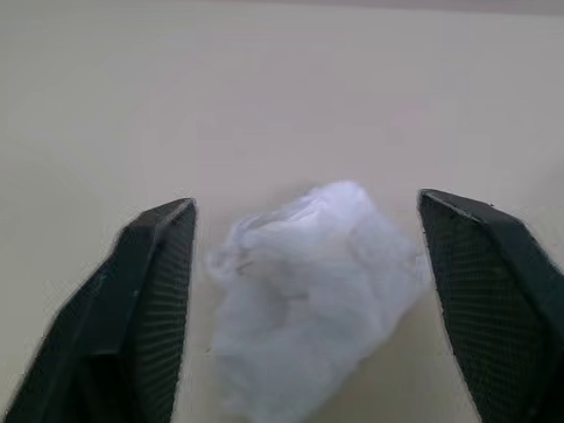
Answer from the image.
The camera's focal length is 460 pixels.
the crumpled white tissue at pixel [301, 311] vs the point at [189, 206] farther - The crumpled white tissue at pixel [301, 311].
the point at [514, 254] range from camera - 70 mm.
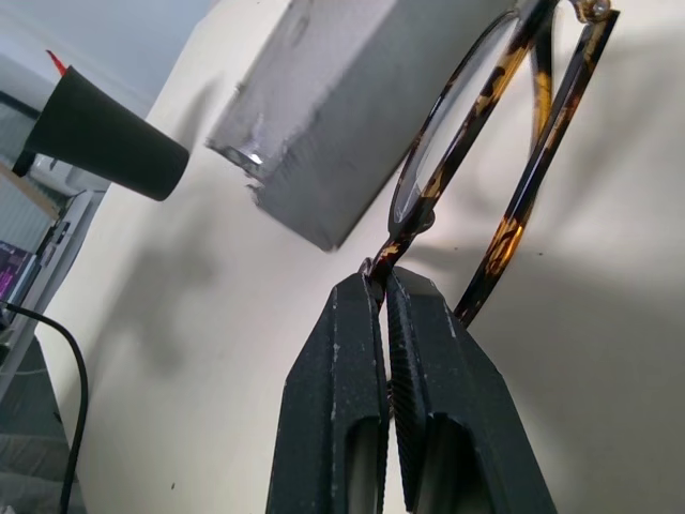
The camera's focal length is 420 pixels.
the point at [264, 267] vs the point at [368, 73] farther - The point at [264, 267].
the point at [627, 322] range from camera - 89 mm.
